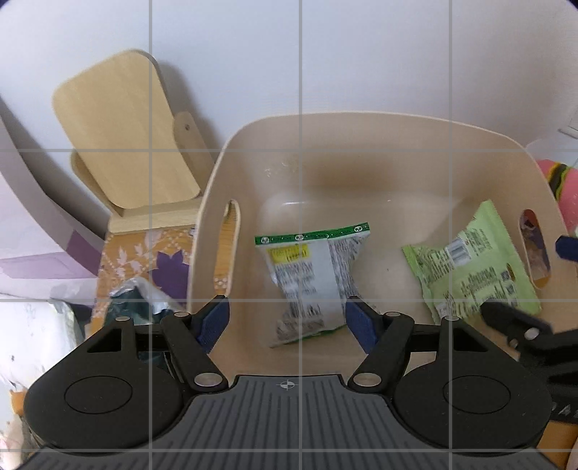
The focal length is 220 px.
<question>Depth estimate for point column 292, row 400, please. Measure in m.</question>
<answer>approximately 0.048 metres</answer>
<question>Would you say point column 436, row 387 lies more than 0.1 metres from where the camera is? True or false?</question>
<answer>false</answer>
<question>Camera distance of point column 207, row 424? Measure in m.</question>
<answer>approximately 0.037 metres</answer>
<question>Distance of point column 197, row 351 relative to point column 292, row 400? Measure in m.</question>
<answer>approximately 0.038 metres</answer>
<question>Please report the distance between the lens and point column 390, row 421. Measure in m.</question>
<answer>approximately 0.036 metres</answer>
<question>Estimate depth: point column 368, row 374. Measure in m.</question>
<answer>approximately 0.055 metres</answer>
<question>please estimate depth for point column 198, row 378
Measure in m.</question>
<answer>approximately 0.053 metres</answer>
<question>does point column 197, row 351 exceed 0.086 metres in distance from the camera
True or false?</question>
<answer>false</answer>
